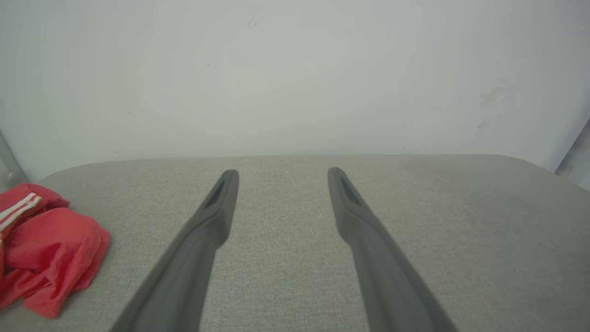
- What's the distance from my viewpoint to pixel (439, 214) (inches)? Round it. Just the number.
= 13
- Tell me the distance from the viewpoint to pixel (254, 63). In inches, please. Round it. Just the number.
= 22
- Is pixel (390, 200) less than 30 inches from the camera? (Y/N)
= Y
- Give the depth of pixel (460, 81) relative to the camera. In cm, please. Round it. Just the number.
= 65
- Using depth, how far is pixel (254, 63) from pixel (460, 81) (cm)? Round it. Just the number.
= 60
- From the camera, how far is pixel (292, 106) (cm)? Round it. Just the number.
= 61
